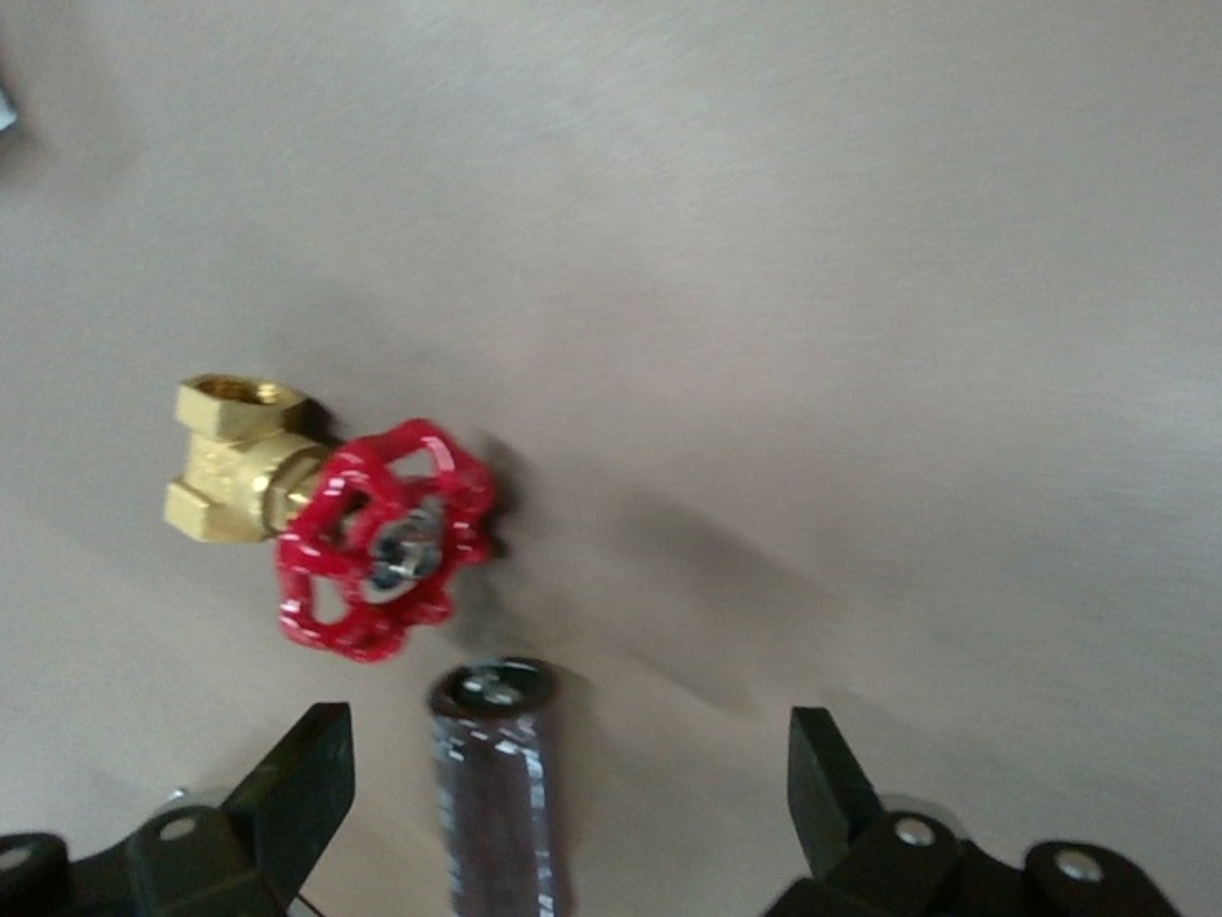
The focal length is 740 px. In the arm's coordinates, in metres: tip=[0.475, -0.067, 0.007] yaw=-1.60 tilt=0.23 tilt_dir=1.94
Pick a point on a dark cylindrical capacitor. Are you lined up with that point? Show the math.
Dark cylindrical capacitor: at (501, 784)
Where the gripper would land: (588, 711)
Error right in the image ~ -0.014 m
Error up in the image ~ -0.005 m
Image right, in the arm's axes = (cos(yaw), sin(yaw)) = (cos(-1.60), sin(-1.60)) = (-0.029, -1.000)
Image up, in the arm's axes = (-sin(yaw), cos(yaw)) = (1.000, -0.029)
Move = error right * image right + error up * image up = -0.014 * (-0.029, -1.000) + (-0.005) * (1.000, -0.029) = (-0.005, 0.014) m
Target = tip + move = (0.475, -0.067) + (-0.005, 0.014) = (0.470, -0.053) m
Distance to move = sqrt((-0.005)**2 + 0.014**2) = 0.015 m
Lined up (within 0.02 m)? 0.015 < 0.02, so yes
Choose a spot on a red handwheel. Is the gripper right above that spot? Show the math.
Red handwheel: at (382, 539)
Where the gripper would land: (588, 711)
Error right in the image ~ -0.030 m
Error up in the image ~ 0.053 m
Image right, in the arm's axes = (cos(yaw), sin(yaw)) = (cos(-1.60), sin(-1.60)) = (-0.029, -1.000)
Image up, in the arm's axes = (-sin(yaw), cos(yaw)) = (1.000, -0.029)
Move = error right * image right + error up * image up = -0.030 * (-0.029, -1.000) + 0.053 * (1.000, -0.029) = (0.054, 0.028) m
Target = tip + move = (0.475, -0.067) + (0.054, 0.028) = (0.529, -0.039) m
Distance to move = sqrt(0.054**2 + 0.028**2) = 0.061 m
Lined up (within 0.02 m)? 0.061 >= 0.02, so no
